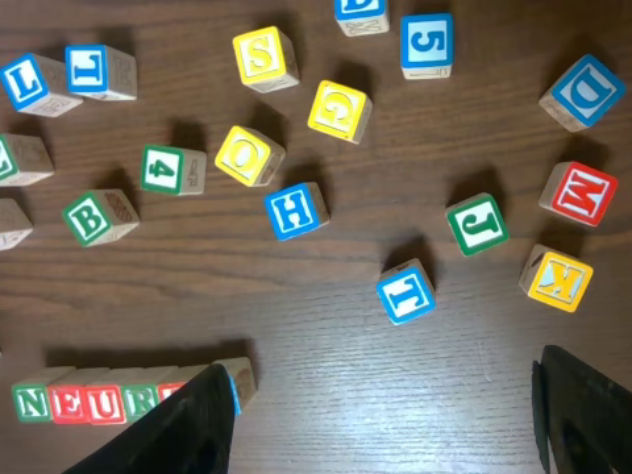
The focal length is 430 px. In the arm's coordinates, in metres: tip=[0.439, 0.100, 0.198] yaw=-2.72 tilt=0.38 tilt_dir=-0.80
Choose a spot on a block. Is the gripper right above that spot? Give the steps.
Block: at (589, 90)
Where the gripper would land: (411, 269)
Gap right in the image ≈ 0.100 m
Gap up in the image ≈ 0.105 m
Image right, in the arm's axes = (cos(yaw), sin(yaw)) = (cos(-2.72), sin(-2.72)) = (-0.912, -0.409)
Image up, in the arm's axes = (-sin(yaw), cos(yaw)) = (0.409, -0.912)
Move = gap right · image right + gap up · image up = 0.100 · (-0.912, -0.409) + 0.105 · (0.409, -0.912) = (-0.048, -0.137) m
Goal = tip + move = (0.439, 0.100) + (-0.048, -0.137) = (0.391, -0.037) m
Distance to move = √((-0.048)² + (-0.137)²) = 0.145 m
Lined up (within 0.02 m)? 0.145 ≥ 0.02, so no
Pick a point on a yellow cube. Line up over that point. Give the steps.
Yellow cube: at (340, 113)
Where the gripper would land: (411, 269)
Gap right in the image ≈ -0.045 m
Gap up in the image ≈ 0.096 m
Image right, in the arm's axes = (cos(yaw), sin(yaw)) = (cos(-2.72), sin(-2.72)) = (-0.912, -0.409)
Image up, in the arm's axes = (-sin(yaw), cos(yaw)) = (0.409, -0.912)
Move = gap right · image right + gap up · image up = -0.045 · (-0.912, -0.409) + 0.096 · (0.409, -0.912) = (0.080, -0.069) m
Goal = tip + move = (0.439, 0.100) + (0.080, -0.069) = (0.519, 0.031) m
Distance to move = √(0.080² + (-0.069)²) = 0.106 m
Lined up to begin with (within 0.02 m)? 0.106 ≥ 0.02, so no
